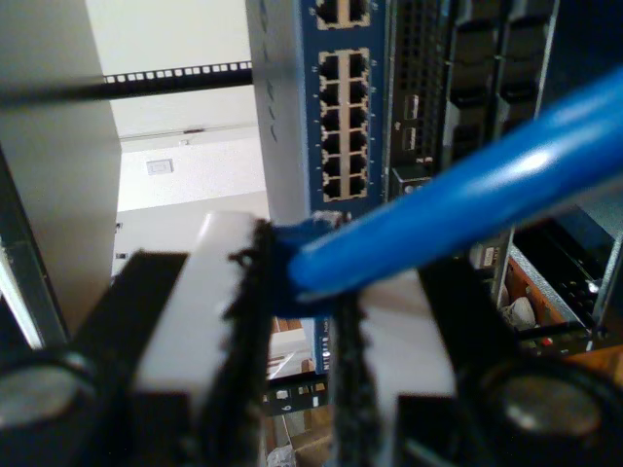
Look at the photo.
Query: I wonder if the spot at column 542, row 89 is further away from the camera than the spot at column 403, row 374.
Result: yes
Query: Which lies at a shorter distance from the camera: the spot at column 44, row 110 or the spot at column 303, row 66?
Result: the spot at column 303, row 66
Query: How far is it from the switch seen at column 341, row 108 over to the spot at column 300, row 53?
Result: 37 mm
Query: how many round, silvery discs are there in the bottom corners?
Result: two of them
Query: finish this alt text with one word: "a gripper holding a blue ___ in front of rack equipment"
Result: cable
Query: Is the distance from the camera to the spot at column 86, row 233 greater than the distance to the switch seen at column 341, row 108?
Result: yes
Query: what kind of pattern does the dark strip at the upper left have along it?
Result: it has a row of evenly spaced square holes.
